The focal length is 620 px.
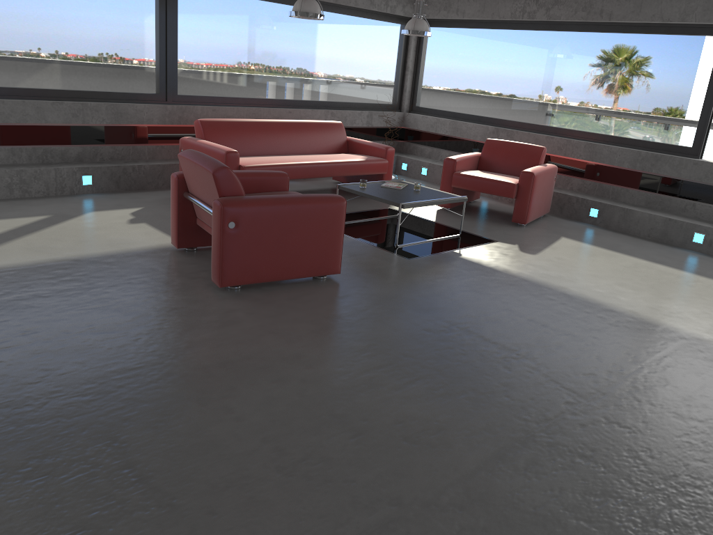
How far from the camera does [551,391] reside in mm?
3490

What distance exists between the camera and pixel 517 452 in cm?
288

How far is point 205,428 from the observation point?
2.83m

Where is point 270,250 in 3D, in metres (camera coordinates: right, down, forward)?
(-0.63, -0.13, 4.53)

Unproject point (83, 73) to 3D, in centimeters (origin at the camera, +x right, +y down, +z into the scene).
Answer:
(-309, -219, 697)

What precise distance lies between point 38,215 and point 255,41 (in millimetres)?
3900

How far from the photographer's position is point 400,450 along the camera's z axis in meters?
2.81

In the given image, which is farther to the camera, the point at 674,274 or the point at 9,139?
the point at 9,139

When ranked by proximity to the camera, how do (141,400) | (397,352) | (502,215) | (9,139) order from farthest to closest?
(502,215)
(9,139)
(397,352)
(141,400)

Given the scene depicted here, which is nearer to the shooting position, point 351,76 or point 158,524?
point 158,524

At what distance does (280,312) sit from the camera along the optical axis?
420cm

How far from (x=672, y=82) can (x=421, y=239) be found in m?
3.86

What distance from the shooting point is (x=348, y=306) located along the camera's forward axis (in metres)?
4.42

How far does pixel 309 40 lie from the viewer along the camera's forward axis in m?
8.91

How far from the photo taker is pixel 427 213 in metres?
7.59

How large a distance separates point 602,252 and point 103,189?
557cm

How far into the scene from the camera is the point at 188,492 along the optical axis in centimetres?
241

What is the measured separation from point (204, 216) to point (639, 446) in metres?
3.50

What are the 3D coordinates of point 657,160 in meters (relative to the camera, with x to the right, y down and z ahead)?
(3.69, -1.31, 7.56)

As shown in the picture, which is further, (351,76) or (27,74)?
(351,76)

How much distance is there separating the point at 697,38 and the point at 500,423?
20.6 feet

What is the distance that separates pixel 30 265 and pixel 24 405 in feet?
6.75

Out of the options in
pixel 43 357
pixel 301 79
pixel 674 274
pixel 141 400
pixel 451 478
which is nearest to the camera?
pixel 451 478
